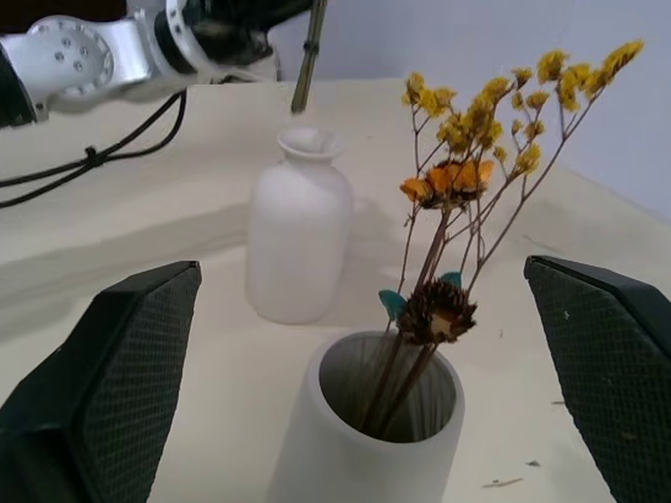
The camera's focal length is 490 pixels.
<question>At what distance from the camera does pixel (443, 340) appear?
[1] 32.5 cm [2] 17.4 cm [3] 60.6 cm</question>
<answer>2</answer>
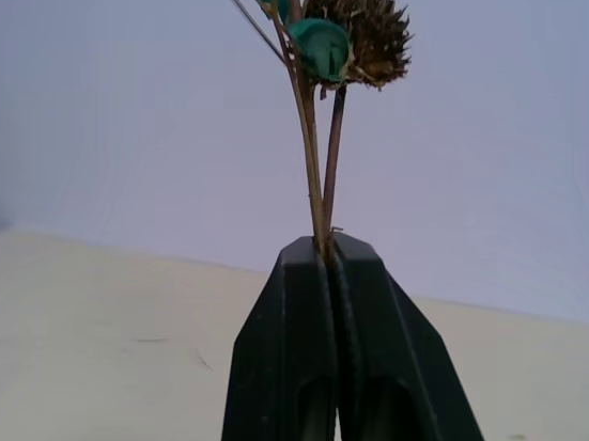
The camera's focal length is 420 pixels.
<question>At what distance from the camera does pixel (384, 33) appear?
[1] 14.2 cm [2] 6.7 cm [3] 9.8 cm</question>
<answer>3</answer>
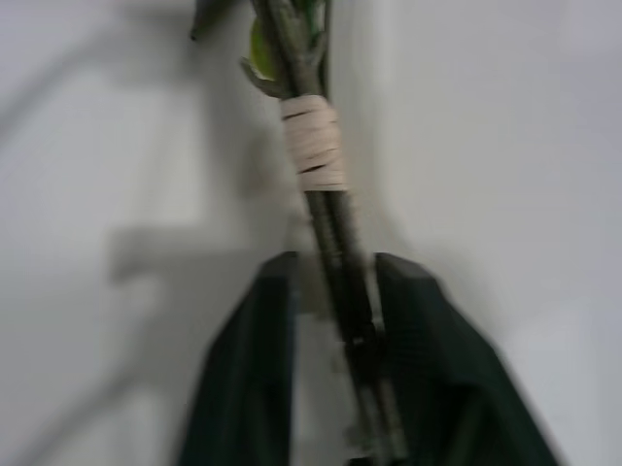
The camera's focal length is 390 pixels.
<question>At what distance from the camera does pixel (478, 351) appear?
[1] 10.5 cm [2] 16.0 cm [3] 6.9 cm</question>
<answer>3</answer>
